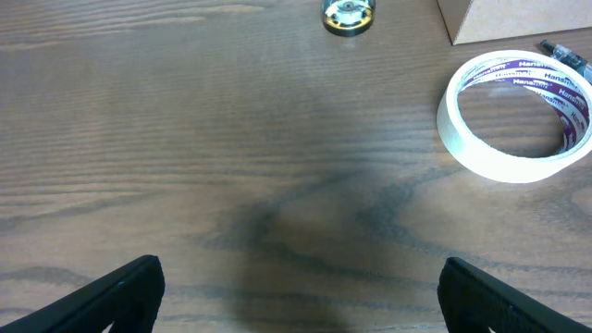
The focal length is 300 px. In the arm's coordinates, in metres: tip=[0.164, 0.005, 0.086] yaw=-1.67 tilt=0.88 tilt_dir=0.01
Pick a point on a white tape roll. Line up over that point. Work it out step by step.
White tape roll: pixel (524, 68)
Spot straight below the gripper: (317, 286)
Gap right in the image ≈ 0.150 m
Gap up in the image ≈ 0.140 m
Image right, in the arm's axes = (cos(yaw), sin(yaw)) = (cos(-1.67), sin(-1.67)) = (-0.099, -0.995)
Image up, in the arm's axes = (-sin(yaw), cos(yaw)) = (0.995, -0.099)
Move = gap right × image right + gap up × image up = 0.150 × (-0.099, -0.995) + 0.140 × (0.995, -0.099) = (0.124, -0.163) m
Target = tip + move = (0.164, 0.005) + (0.124, -0.163) = (0.288, -0.158) m
Length of the move = √(0.124² + (-0.163)²) = 0.205 m
Lined up before moving (within 0.02 m)? 0.205 ≥ 0.02, so no
